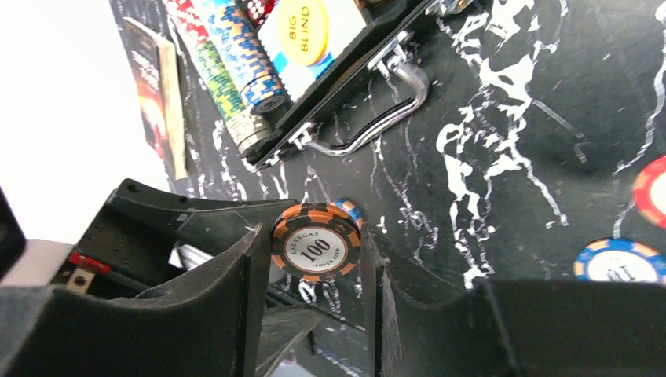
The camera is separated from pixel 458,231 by 24.2 centimeters.
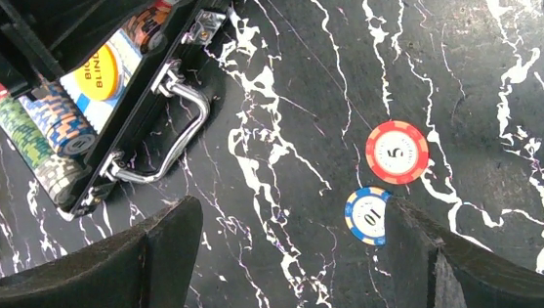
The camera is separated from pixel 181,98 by 34.9 centimeters.
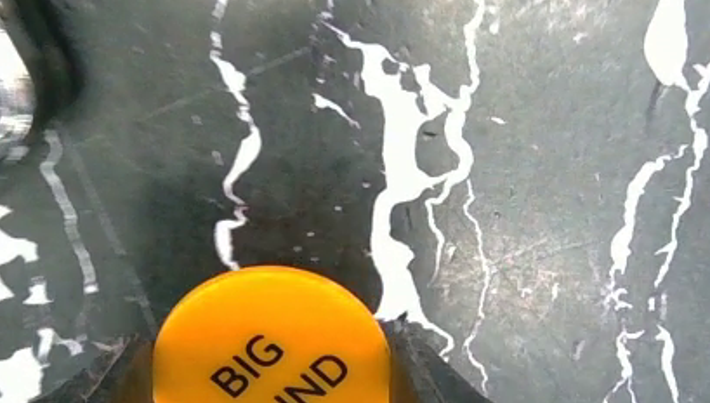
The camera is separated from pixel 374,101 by 16.5 centimeters.
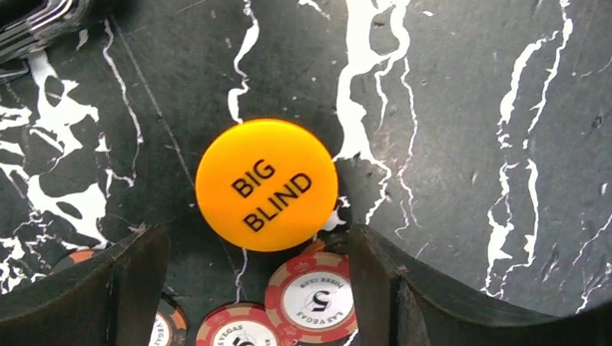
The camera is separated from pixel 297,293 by 15.7 centimeters.
